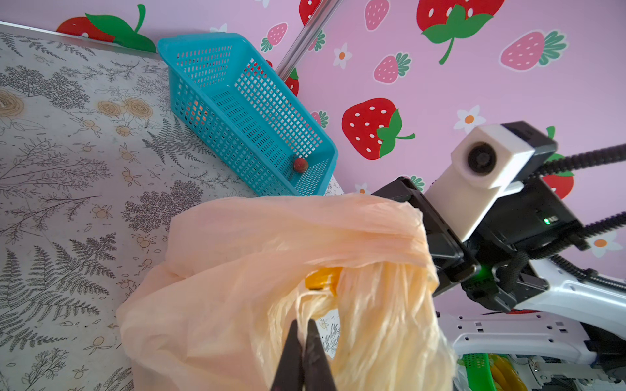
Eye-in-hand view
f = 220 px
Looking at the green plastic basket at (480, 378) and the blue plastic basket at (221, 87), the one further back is the green plastic basket.
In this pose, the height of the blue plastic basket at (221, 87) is 0.106 meters.
